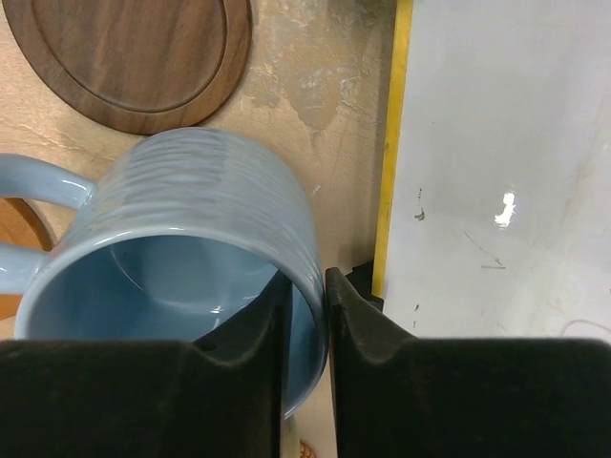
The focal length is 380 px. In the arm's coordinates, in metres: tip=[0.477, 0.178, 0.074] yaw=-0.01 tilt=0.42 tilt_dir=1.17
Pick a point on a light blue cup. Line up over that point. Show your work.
Light blue cup: pixel (194, 218)
Spot straight below the gripper: (309, 273)
Offset right in the image ≈ -0.035 m
Offset up in the image ≈ 0.041 m
Image right, in the arm's axes = (cos(yaw), sin(yaw)) = (cos(-0.01), sin(-0.01)) = (1.000, -0.010)
Image up, in the arm's axes = (-sin(yaw), cos(yaw)) = (0.010, 1.000)
Move = offset right × image right + offset up × image up = -0.035 × (1.000, -0.010) + 0.041 × (0.010, 1.000) = (-0.035, 0.041) m
New position = tip + move = (0.477, 0.178) + (-0.035, 0.041) = (0.442, 0.219) m
Distance to move = √((-0.035)² + 0.041²) = 0.054 m
Lined up before the move (within 0.02 m)? 0.054 ≥ 0.02, so no
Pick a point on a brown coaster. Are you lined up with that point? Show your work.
Brown coaster: pixel (147, 67)
Spot straight below the gripper: (309, 273)
Offset right in the image ≈ -0.058 m
Offset up in the image ≈ 0.072 m
Image right, in the arm's axes = (cos(yaw), sin(yaw)) = (cos(-0.01), sin(-0.01)) = (1.000, -0.010)
Image up, in the arm's axes = (-sin(yaw), cos(yaw)) = (0.010, 1.000)
Move = offset right × image right + offset up × image up = -0.058 × (1.000, -0.010) + 0.072 × (0.010, 1.000) = (-0.057, 0.073) m
New position = tip + move = (0.477, 0.178) + (-0.057, 0.073) = (0.420, 0.251) m
Distance to move = √((-0.057)² + 0.073²) = 0.093 m
Lined up (within 0.02 m)? 0.093 ≥ 0.02, so no
